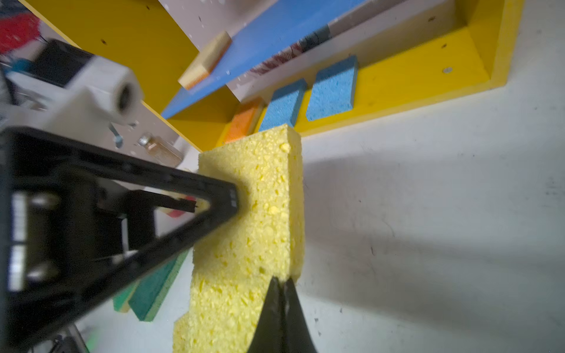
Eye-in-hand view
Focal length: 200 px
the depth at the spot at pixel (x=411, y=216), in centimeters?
18.8 centimeters
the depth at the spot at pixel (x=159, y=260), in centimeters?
7.8 centimeters
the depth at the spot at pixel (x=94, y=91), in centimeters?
12.0 centimeters
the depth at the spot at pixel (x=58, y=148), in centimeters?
7.0 centimeters
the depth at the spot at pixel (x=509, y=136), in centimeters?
17.9 centimeters
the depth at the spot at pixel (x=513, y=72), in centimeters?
20.6 centimeters
